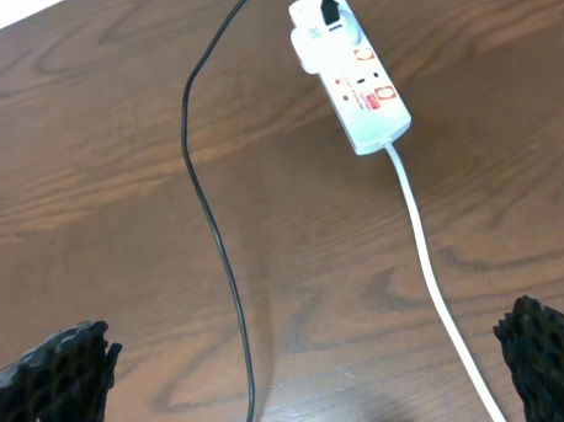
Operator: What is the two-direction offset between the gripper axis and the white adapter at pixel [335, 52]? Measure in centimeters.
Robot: 4.3 to the right / 3.8 up
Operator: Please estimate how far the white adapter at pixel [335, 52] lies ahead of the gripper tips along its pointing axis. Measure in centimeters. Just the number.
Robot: 36.7
